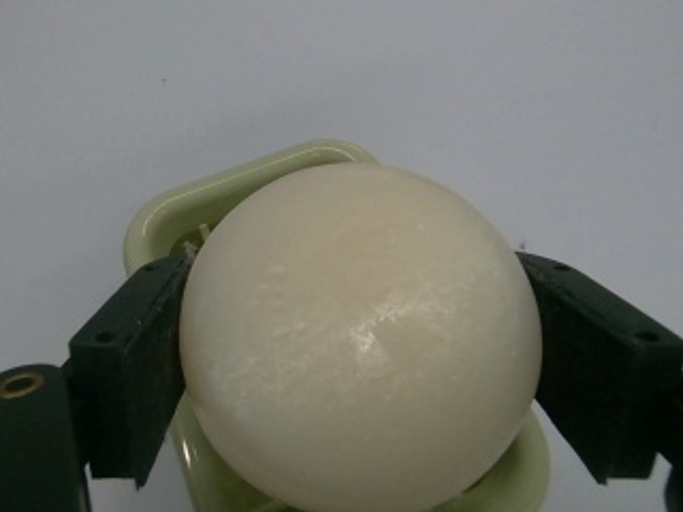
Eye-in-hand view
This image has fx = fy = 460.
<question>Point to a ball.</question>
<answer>(357, 333)</answer>
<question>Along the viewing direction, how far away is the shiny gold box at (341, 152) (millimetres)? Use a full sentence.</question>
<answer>I can't answer that: there isn't a shiny gold box in the photo.</answer>
